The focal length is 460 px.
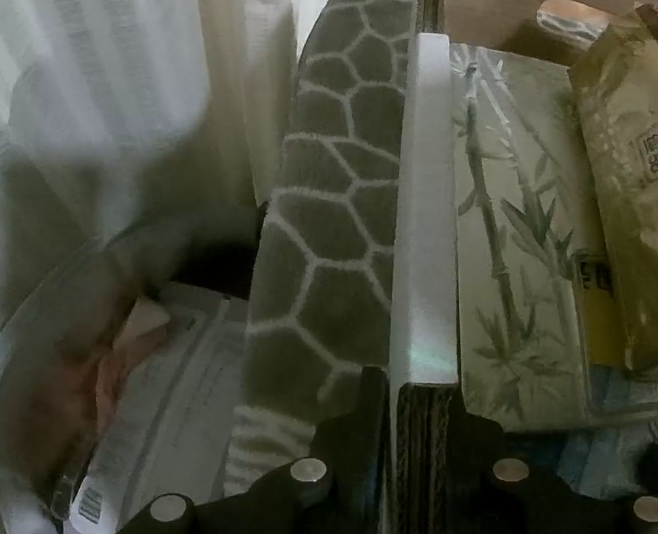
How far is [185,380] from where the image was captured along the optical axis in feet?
1.374

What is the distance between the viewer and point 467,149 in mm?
154

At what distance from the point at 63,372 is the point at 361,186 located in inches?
15.11

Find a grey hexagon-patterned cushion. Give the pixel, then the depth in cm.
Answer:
[330,206], 16.2 cm

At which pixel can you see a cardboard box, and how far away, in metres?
(423, 206), 0.097 metres

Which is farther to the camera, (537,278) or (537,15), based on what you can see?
(537,15)

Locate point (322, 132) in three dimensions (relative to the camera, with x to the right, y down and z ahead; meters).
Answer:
(-0.004, -0.053, 0.176)

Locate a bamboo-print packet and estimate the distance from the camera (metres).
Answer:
(515, 250), 0.138 metres

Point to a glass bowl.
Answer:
[64,383]

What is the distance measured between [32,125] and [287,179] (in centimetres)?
19.4

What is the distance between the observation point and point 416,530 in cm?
7.2

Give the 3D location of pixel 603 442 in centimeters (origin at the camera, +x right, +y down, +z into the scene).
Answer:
(8.3, 5.6, 11.5)

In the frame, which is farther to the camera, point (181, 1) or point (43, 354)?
point (43, 354)

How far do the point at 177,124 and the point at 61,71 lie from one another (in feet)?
0.379

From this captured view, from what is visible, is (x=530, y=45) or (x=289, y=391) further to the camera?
(x=530, y=45)

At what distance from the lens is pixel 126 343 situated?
439 millimetres

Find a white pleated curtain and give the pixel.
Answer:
(5, 51)

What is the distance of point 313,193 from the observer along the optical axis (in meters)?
0.164

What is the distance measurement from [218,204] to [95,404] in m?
0.246

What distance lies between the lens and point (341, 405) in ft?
0.441

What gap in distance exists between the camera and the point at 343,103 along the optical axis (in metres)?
0.182

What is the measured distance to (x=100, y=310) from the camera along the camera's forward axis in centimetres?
41.1
